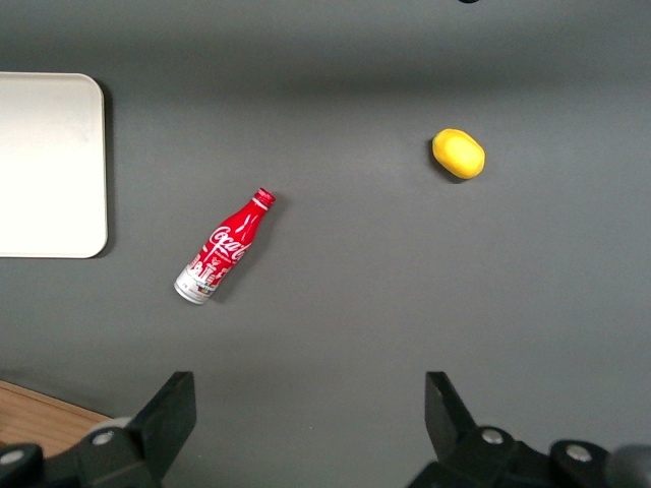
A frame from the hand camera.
Operator: what depth is the surface at [515, 185] at
Robot: approximately 0.593 metres
Operator: Estimate the distance that separates the surface at [272, 75] and the surface at [515, 185].
Robot: approximately 0.401 metres
Operator: Straight-line distance, the surface at [602, 43] to the surface at [375, 326]?
Robot: approximately 0.546 metres
Operator: What's the camera depth reading for the surface at [294, 378]?
Robot: approximately 0.609 metres
Operator: What's the camera depth reading for the surface at [184, 128]?
Robot: approximately 0.582 metres
Operator: How much distance separates the camera from the surface at [375, 326]?
Robot: approximately 0.605 metres
Operator: How far from the surface at [184, 128] is the surface at [305, 85]?
Robot: approximately 0.191 metres
Operator: Report the depth value at the surface at [272, 75].
Robot: approximately 0.578 metres
